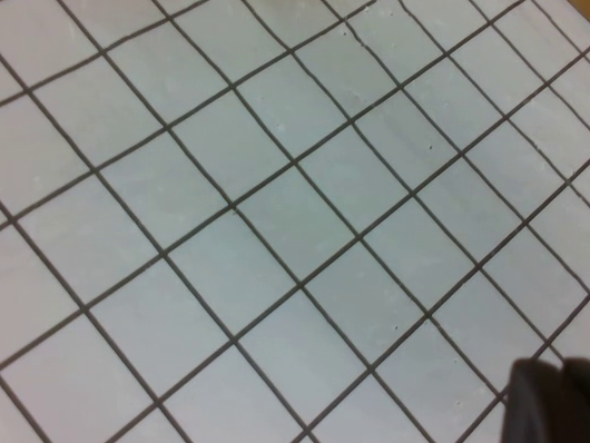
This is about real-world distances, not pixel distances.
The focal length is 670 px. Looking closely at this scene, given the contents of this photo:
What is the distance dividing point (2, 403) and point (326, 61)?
222mm

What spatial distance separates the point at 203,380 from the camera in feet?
0.908

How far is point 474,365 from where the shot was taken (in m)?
0.314

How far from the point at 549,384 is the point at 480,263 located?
23.8 cm

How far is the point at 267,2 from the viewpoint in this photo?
0.358 m

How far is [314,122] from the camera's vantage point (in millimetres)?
339

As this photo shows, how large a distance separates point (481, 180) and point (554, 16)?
0.134 m

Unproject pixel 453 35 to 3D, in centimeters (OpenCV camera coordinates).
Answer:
(9.0, -10.6, 38.7)

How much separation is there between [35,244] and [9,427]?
0.239 ft

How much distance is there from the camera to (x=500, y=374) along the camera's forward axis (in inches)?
12.45

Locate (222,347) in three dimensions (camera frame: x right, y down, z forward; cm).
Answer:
(-3.1, 5.3, 28.4)

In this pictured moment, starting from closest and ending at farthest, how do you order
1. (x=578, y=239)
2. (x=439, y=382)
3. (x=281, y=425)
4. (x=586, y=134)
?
(x=281, y=425) → (x=439, y=382) → (x=578, y=239) → (x=586, y=134)

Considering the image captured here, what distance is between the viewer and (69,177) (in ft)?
0.962

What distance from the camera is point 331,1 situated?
0.371 m

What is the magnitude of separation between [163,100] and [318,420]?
0.532 feet

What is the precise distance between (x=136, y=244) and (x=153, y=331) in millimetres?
39

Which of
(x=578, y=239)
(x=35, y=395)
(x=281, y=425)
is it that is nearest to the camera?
(x=35, y=395)

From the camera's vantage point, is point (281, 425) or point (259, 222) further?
point (259, 222)

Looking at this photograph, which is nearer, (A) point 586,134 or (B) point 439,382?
(B) point 439,382

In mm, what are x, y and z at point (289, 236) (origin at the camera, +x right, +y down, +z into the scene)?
(-2, 7, 312)

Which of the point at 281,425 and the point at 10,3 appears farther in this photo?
the point at 10,3

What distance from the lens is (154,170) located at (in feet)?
1.002

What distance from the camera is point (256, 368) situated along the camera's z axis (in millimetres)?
284
